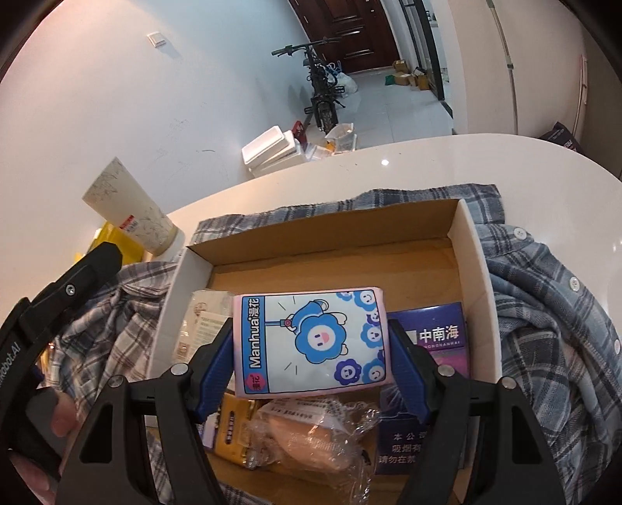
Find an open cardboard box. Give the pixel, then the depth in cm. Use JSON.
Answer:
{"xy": [472, 248], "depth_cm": 11.1}

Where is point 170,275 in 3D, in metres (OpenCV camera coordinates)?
(-0.170, 0.019, 0.256)

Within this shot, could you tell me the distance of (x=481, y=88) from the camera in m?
0.718

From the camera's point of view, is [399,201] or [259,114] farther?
[259,114]

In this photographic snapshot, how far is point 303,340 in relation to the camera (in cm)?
10.0

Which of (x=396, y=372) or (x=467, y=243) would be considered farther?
(x=467, y=243)

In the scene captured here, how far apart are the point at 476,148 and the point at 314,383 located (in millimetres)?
295

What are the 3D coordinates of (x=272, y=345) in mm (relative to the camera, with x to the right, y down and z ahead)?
(-16, 37, 98)

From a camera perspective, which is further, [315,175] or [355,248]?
[315,175]

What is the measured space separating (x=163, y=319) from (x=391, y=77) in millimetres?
3173

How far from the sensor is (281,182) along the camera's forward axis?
12.00 inches

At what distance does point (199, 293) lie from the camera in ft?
0.655

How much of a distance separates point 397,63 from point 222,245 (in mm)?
3186

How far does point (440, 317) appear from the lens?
0.378ft

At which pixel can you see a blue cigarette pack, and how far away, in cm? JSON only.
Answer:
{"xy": [435, 334], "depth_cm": 11.2}

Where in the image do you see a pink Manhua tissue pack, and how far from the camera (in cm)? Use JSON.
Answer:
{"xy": [311, 338], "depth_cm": 10.0}

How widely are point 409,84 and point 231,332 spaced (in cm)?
300.5

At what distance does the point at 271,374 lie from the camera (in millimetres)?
92

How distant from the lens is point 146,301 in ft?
0.822

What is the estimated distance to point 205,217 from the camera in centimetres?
33.8
